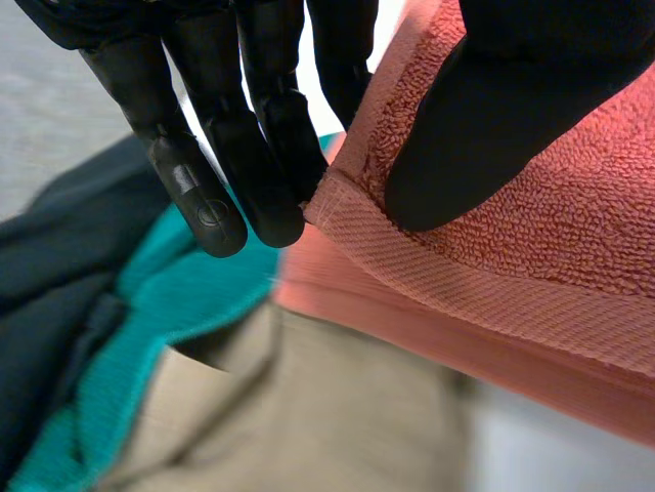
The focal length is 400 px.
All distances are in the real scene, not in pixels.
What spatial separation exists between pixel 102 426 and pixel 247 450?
0.067 m

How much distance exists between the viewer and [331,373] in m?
0.202

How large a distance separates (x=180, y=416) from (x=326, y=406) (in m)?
0.068

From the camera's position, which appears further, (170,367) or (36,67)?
(36,67)

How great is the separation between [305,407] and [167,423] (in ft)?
0.214

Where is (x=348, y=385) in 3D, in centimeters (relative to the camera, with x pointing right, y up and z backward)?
(1.0, -6.6, -19.4)

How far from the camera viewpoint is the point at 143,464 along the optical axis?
0.184 m

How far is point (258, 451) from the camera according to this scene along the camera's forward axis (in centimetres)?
19.3

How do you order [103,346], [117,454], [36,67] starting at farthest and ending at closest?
[36,67], [103,346], [117,454]

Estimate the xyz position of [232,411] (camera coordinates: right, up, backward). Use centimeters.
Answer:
(-4.7, -8.0, -19.8)

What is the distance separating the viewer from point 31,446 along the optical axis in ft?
0.597

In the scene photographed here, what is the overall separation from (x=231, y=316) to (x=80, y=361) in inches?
3.33

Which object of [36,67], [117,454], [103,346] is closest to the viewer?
[117,454]

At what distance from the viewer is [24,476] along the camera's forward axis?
0.561ft

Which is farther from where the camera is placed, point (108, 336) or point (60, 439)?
point (108, 336)

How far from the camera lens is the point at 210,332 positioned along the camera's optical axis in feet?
0.687

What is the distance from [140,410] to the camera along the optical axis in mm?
181

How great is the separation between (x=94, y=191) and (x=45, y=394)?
12.4cm

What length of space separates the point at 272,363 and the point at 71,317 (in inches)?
4.60

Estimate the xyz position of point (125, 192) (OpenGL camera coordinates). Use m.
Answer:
(-0.135, 0.038, -0.265)

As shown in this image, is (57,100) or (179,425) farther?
(57,100)

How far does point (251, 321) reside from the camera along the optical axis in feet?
0.721

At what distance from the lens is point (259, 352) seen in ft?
0.695
